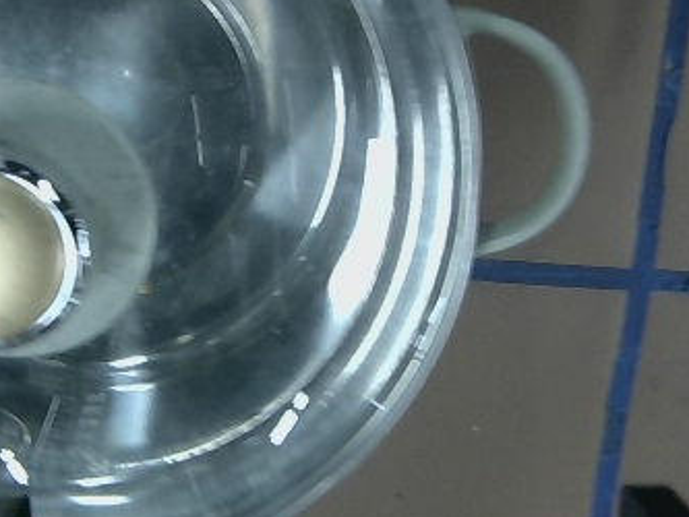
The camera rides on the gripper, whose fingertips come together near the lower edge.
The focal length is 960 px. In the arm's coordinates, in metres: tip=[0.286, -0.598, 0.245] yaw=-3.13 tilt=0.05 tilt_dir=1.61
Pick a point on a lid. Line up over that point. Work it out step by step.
Lid: at (30, 98)
Going straight down, the gripper lands at: (282, 244)
Gap right in the picture ≈ -0.060 m
Gap up in the picture ≈ 0.064 m
Picture right, in the arm's axes = (cos(yaw), sin(yaw)) = (cos(-3.13), sin(-3.13)) = (-1.000, -0.012)
Picture up, in the arm's axes = (-sin(yaw), cos(yaw)) = (0.012, -1.000)
Move = gap right × picture right + gap up × picture up = -0.060 × (-1.000, -0.012) + 0.064 × (0.012, -1.000) = (0.061, -0.063) m
Target = tip + move = (0.286, -0.598) + (0.061, -0.063) = (0.347, -0.661) m
Length of the move = √(0.061² + (-0.063)²) = 0.088 m
Already lined up (within 0.02 m)? 0.088 ≥ 0.02, so no
